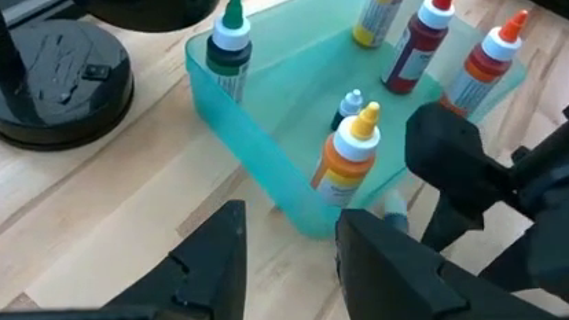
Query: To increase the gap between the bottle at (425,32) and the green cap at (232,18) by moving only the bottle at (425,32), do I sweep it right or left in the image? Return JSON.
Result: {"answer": "right"}
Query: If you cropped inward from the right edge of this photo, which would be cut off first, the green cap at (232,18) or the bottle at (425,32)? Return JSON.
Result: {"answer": "the bottle"}
